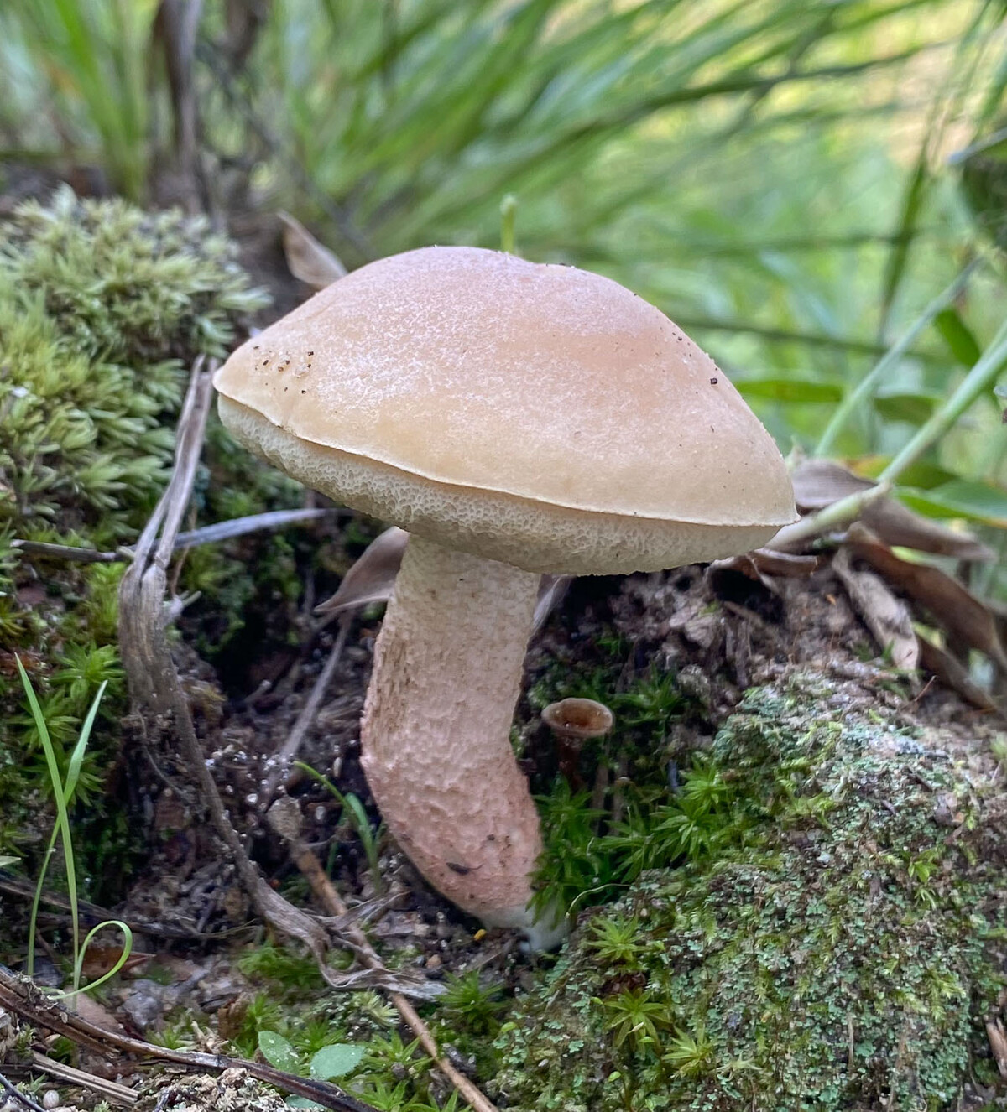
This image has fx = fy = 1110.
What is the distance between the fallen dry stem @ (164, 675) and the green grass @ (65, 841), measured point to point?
The estimated distance from the green grass @ (65, 841) to the fallen dry stem @ (164, 675) is 24 millimetres.

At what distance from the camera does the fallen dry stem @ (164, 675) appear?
Seen from the camera, the fallen dry stem @ (164, 675) lies at a depth of 140 millimetres.

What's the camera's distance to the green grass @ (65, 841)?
The distance from the camera to the green grass @ (65, 841) is 124 millimetres.

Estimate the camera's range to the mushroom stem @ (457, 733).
Along the camera's viewing axis, the mushroom stem @ (457, 733) is 142 millimetres out.

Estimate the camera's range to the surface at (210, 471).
In camera coordinates, the surface at (210, 471) has a depth of 175 millimetres.

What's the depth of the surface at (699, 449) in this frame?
The range from the camera to the surface at (699, 449) is 118 millimetres.

